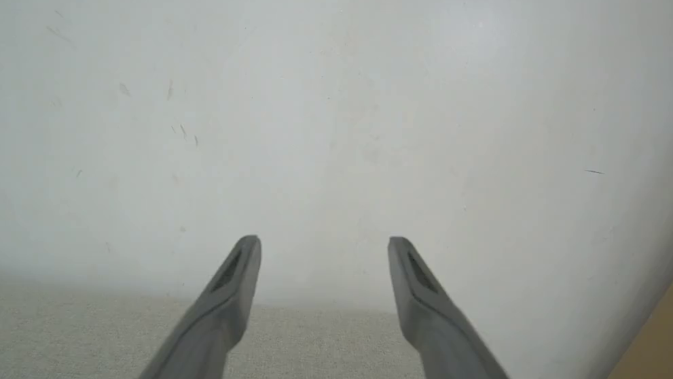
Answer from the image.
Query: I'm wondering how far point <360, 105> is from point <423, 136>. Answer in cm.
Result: 10.7 cm
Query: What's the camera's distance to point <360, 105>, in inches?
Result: It's about 20.0 in away.
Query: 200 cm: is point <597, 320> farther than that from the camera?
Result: no
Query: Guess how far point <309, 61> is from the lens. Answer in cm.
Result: Point <309, 61> sits about 48.8 cm away.
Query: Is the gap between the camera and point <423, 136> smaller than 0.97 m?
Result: yes
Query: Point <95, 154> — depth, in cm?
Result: I'd estimate 49.8 cm.
